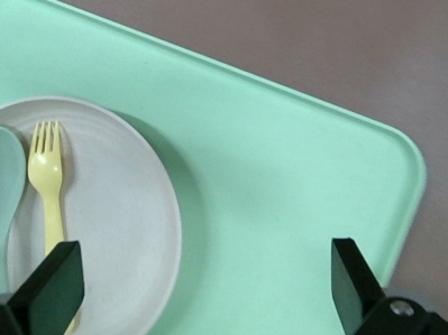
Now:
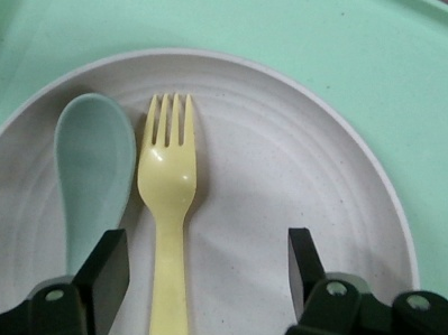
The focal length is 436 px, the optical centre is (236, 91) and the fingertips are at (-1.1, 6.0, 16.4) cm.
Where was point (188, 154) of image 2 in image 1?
[56, 155]
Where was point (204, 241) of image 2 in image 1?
[73, 206]
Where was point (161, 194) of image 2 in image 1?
[43, 180]
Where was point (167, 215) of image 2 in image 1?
[48, 193]
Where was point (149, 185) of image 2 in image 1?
[36, 176]
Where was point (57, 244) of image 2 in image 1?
out of view
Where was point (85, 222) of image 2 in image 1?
[1, 204]
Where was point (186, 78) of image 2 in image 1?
[54, 111]
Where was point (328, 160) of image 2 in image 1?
[139, 152]
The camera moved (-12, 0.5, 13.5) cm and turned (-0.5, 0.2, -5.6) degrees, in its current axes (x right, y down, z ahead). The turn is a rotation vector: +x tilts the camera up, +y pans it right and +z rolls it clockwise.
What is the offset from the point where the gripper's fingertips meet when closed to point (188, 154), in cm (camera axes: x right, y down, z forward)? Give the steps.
In image 1: (56, 155)
Lens distortion: small
With the camera's turn undone = (56, 155) rotated by (0.5, -0.2, 5.6) degrees = (49, 133)
Shift in x = 49 − 188 = -139 px
Pixels from centre = 49 − 236 = -187 px
Depth = (focal length × move right − pixels from centre × move ahead) / shift = (436 × (-12) − (-187) × 13.5) / (-139) = (-5232 − (-2524.5)) / (-139) = -2707.5 / (-139) = 19.5 cm
Right of the camera = (x − centre x) × depth / focal length = (188 − 236) × 19.5 / 436 = -2.1 cm
Down from the camera = (y − centre y) × depth / focal length = (154 − 91) × 19.5 / 436 = 2.8 cm
From the fingertips = (right, down, depth) − fingertips = (-2.1, 2.8, 19.5) − (-1.1, 6.0, 16.4) = (-1.0, -3.2, 3.1) cm
Would the fingertips close on that exact spot? no
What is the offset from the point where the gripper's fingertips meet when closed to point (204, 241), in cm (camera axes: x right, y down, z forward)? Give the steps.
In image 1: (73, 206)
Lens distortion: small
With the camera's turn undone = (73, 206) rotated by (0.5, -0.2, 5.6) degrees = (61, 186)
Shift in x = 61 − 204 = -143 px
Pixels from centre = 61 − 236 = -175 px
Depth = (focal length × move right − pixels from centre × move ahead) / shift = (436 × (-12) − (-175) × 13.5) / (-143) = (-5232 − (-2362.5)) / (-143) = -2869.5 / (-143) = 20.1 cm
Right of the camera = (x − centre x) × depth / focal length = (204 − 236) × 20.1 / 436 = -1.5 cm
Down from the camera = (y − centre y) × depth / focal length = (241 − 91) × 20.1 / 436 = 6.9 cm
From the fingertips = (right, down, depth) − fingertips = (-1.5, 6.9, 20.1) − (-1.1, 6.0, 16.4) = (-0.4, 0.9, 3.7) cm
Would the fingertips close on that exact spot? no
